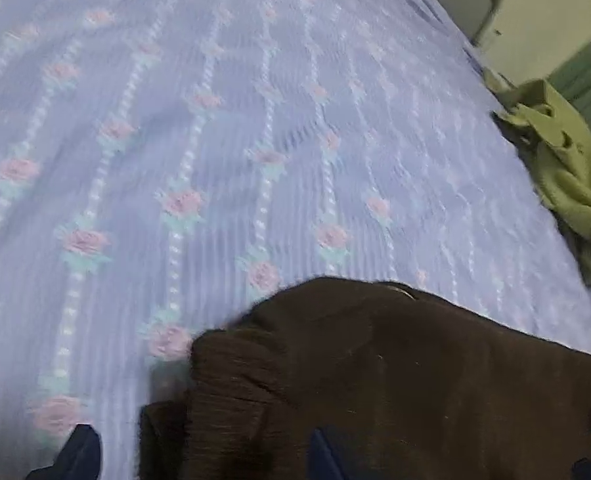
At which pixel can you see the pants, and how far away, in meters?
(375, 429), 0.169 meters

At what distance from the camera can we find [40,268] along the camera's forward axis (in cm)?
16.4

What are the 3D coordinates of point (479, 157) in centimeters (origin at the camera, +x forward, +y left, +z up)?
(57.0, -28.6, 13.7)

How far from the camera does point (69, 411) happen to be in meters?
0.141

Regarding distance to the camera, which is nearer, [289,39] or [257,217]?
[257,217]

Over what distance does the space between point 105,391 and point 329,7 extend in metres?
0.584

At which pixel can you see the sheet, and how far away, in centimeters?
(145, 81), 25.8 centimeters

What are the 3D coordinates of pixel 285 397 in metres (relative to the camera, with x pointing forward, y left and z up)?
(0.147, 0.002, -0.060)

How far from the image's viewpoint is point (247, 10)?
39.7cm

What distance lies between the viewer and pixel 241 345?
0.505 ft

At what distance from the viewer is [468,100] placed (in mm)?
744

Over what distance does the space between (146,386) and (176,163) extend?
13.4cm

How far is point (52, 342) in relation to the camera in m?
0.151

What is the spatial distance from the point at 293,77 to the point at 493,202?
32.8cm

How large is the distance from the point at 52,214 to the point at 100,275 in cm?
4.3

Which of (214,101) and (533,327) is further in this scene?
(533,327)

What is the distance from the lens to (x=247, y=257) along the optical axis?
229 mm

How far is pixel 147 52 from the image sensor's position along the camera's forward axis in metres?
0.275

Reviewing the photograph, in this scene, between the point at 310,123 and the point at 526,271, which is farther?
the point at 526,271
